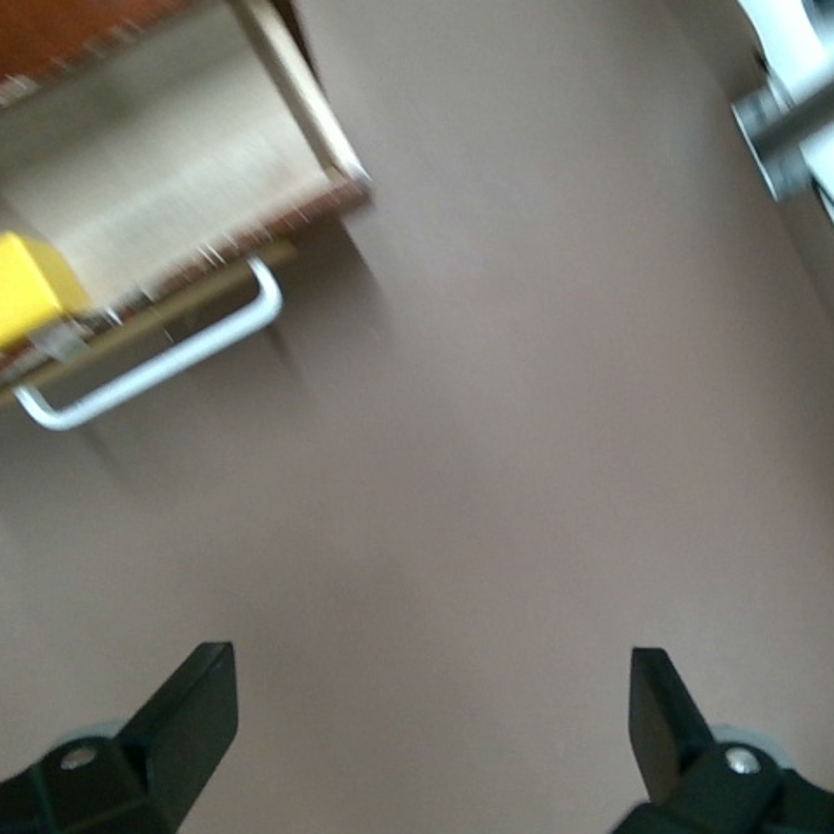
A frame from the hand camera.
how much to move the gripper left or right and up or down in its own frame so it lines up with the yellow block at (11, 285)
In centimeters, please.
left by 25.1 cm and up by 11.0 cm
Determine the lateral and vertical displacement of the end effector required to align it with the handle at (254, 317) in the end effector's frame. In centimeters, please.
left by 13.0 cm and up by 9.4 cm
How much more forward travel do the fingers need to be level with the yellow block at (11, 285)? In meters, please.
0.225 m
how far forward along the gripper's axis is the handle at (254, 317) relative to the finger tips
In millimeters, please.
269 mm
